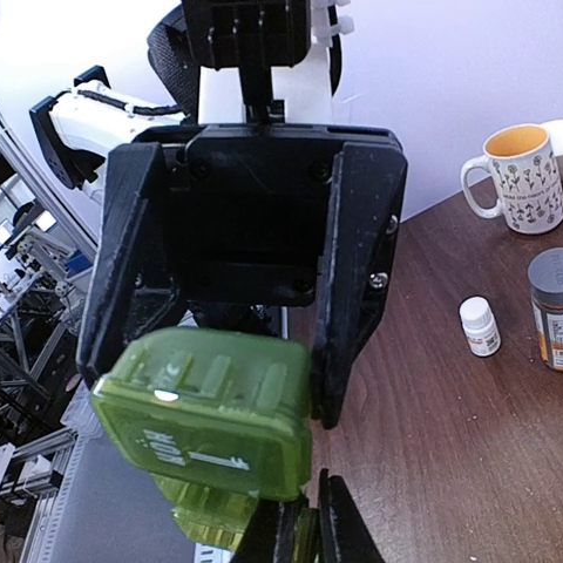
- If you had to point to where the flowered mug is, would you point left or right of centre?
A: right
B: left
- A
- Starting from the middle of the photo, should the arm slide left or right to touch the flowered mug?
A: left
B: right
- B
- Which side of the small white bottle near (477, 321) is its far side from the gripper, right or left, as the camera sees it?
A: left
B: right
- B
